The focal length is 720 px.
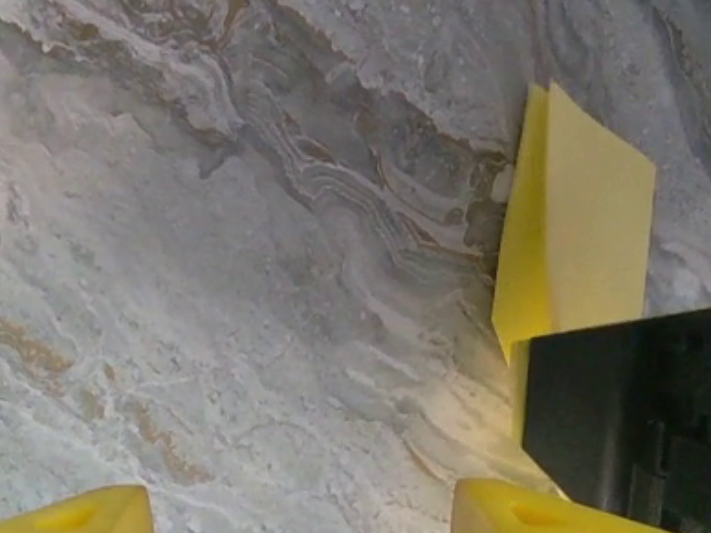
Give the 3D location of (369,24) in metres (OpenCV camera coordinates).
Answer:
(0.004, -0.085, 0.253)

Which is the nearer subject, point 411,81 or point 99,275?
point 99,275

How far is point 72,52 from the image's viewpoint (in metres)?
0.188

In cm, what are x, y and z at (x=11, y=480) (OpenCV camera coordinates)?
(-8.7, 5.5, 17.6)

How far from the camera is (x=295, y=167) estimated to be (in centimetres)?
23.1

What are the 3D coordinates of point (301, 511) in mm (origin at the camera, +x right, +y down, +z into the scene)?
(-18, 78, 229)

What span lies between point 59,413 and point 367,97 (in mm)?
144

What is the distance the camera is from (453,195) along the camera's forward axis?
27.5 centimetres

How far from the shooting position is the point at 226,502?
0.698ft

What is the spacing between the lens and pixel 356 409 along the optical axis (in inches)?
9.58

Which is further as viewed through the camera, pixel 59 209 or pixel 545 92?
pixel 545 92

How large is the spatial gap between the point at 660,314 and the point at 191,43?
25.8cm

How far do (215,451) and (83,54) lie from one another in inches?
4.72

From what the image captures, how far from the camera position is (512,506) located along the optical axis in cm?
8.3

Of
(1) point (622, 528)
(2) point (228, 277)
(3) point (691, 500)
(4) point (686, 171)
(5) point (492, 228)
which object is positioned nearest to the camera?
(1) point (622, 528)

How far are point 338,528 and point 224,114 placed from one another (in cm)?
13.8

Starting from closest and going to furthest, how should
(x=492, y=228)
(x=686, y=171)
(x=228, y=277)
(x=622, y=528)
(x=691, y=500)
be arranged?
(x=622, y=528) → (x=691, y=500) → (x=228, y=277) → (x=492, y=228) → (x=686, y=171)

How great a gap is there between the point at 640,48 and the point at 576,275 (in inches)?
4.95

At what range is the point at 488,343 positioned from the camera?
0.930 ft

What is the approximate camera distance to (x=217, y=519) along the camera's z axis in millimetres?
211

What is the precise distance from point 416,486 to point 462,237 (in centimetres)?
9.3

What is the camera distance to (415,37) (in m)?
0.266

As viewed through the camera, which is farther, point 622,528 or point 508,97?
point 508,97
